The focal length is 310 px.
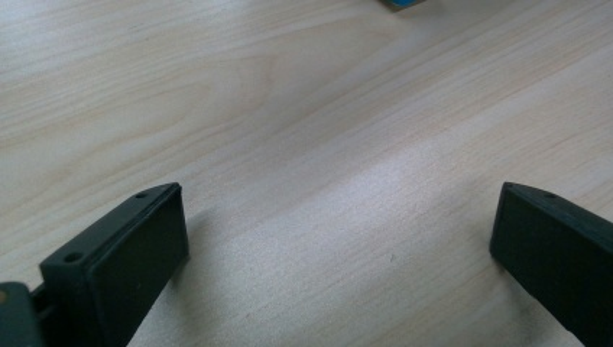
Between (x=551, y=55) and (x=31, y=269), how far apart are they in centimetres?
21.6

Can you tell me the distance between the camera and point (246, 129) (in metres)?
0.120

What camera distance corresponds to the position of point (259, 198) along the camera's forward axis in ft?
0.351

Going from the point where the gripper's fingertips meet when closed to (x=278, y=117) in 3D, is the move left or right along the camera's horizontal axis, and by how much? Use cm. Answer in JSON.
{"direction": "left", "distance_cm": 2.1}

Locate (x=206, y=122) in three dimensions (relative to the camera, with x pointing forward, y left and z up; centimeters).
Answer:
(12.1, 3.9, 2.0)

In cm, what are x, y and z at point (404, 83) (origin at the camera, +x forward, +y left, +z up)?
(12.9, -4.0, 3.7)

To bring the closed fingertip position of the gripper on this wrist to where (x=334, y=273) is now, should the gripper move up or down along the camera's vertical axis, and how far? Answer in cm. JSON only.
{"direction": "down", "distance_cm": 2.3}

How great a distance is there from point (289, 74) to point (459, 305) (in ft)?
0.340

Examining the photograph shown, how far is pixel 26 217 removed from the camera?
0.106 metres

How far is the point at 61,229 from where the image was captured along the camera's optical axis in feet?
0.341

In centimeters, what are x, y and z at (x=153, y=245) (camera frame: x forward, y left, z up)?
(7.1, 3.5, -1.6)

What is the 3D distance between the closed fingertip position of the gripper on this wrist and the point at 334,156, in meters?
0.014

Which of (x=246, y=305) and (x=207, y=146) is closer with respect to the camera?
(x=246, y=305)

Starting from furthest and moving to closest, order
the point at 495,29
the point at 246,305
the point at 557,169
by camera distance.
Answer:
the point at 495,29 → the point at 557,169 → the point at 246,305

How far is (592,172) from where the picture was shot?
11.2 cm

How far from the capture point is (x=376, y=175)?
0.111m

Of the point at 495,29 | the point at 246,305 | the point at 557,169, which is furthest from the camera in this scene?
the point at 495,29

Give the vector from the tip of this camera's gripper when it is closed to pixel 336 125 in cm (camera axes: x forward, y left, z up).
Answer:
(0.7, -0.2, 2.6)

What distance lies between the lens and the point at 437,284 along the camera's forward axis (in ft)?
0.310

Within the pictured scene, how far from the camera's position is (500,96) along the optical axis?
127 millimetres

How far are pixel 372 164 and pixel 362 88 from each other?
1.37 inches

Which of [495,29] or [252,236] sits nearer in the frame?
[252,236]

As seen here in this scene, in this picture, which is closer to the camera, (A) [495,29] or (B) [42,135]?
(B) [42,135]

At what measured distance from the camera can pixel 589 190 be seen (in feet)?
0.356

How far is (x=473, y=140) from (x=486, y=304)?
0.057 meters

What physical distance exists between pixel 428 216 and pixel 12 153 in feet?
0.503

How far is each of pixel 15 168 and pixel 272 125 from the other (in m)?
0.096
